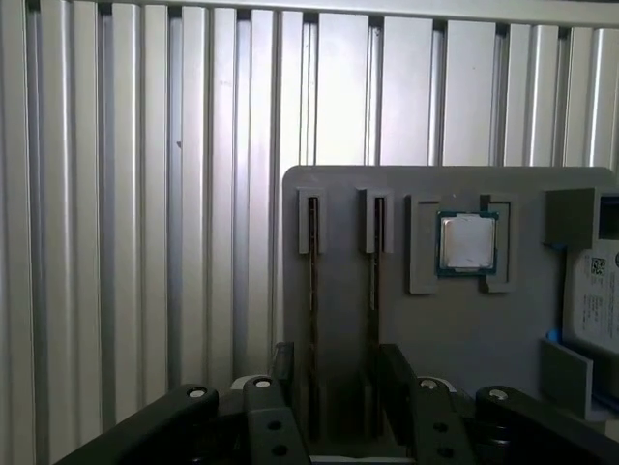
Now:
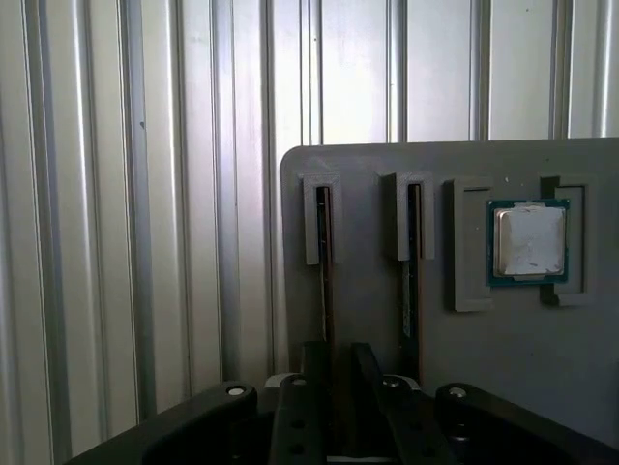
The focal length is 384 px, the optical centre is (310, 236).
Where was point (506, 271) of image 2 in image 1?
[449, 264]
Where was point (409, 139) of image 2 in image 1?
[381, 163]
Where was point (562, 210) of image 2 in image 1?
[492, 220]
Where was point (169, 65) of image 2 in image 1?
[201, 102]
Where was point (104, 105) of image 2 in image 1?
[151, 130]
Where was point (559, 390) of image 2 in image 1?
[490, 357]
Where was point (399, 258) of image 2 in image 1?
[367, 251]
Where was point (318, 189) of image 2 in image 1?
[310, 199]
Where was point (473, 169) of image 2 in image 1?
[428, 187]
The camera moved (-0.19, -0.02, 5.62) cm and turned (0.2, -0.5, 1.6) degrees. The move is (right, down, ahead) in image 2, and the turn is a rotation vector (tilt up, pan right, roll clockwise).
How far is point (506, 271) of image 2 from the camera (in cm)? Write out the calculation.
Same point in image 1: (449, 264)
Lens distortion: small
Corrected for the turn = (449, 264) rotated by (-0.2, 0.5, -1.6) degrees = (454, 261)
Parallax in x = 454 - 506 = -52 px
Pixels from centre = 454 - 310 = 144 px
Depth = (focal length · move right - pixels from centre · move ahead) / parallax = (384 · (-0.19) - 144 · 5.62) / (-52) = (-72.96 - 809.28) / (-52) = -882.24 / (-52) = 17.0 cm
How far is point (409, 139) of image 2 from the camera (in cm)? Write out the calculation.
Same point in image 1: (381, 163)
Lens distortion: small
Corrected for the turn = (381, 163) rotated by (-0.2, 0.5, -1.6) degrees = (382, 162)
Parallax in x = 382 - 409 = -27 px
Pixels from centre = 382 - 310 = 72 px
Depth = (focal length · move right - pixels from centre · move ahead) / parallax = (384 · (-0.19) - 72 · 5.62) / (-27) = (-72.96 - 404.64) / (-27) = -477.6 / (-27) = 17.7 cm
